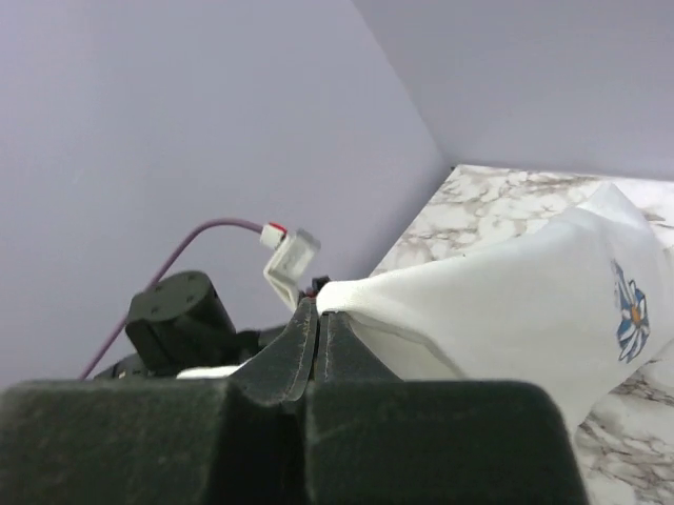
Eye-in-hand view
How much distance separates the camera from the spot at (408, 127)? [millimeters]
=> Roughly 898 millimeters.
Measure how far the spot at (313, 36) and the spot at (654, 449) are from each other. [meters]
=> roughly 0.770 meters
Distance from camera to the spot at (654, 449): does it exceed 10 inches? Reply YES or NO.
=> YES
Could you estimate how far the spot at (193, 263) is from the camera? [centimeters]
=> The depth is 70.5 centimeters.
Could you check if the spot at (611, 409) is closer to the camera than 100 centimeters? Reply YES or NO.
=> YES
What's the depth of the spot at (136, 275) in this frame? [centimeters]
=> It's 66.2 centimeters away.
